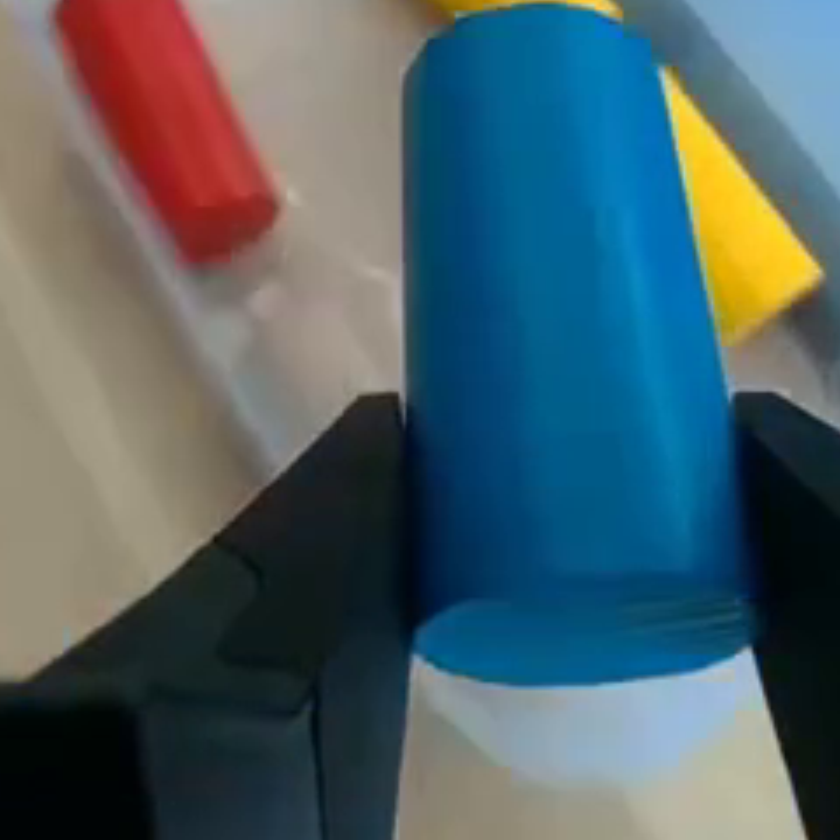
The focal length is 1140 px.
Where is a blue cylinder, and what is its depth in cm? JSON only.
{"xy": [582, 561], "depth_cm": 8.2}
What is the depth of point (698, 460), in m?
0.089
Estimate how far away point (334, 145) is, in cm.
25.8
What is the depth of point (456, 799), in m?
0.216
